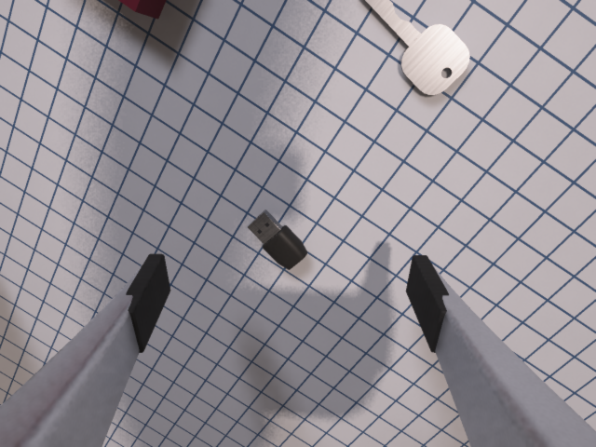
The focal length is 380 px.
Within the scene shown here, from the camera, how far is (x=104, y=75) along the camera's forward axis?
0.176 m

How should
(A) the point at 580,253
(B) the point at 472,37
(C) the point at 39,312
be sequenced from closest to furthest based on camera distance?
(B) the point at 472,37 < (A) the point at 580,253 < (C) the point at 39,312

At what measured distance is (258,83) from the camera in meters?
0.165

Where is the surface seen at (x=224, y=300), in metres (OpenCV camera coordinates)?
(-0.040, 0.042, 0.207)

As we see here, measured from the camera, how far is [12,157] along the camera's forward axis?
199mm

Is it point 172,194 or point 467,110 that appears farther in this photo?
point 172,194

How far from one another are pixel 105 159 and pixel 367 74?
13.4 centimetres

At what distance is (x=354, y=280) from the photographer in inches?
7.46

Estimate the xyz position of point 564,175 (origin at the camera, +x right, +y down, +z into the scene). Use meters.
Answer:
(0.111, -0.020, 0.157)

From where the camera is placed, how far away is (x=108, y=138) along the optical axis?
0.186 meters

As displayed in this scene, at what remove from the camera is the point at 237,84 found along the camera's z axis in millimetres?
167

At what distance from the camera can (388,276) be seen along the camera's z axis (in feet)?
0.608

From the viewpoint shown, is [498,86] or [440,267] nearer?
[498,86]

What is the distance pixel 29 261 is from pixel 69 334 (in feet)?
0.170

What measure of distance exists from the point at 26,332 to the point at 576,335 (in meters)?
0.313

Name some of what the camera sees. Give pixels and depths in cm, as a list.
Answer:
- USB stick (278,240): 17.8 cm
- key (426,50): 14.7 cm

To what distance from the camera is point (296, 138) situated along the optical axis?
170 millimetres

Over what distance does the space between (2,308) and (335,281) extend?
21.2 cm
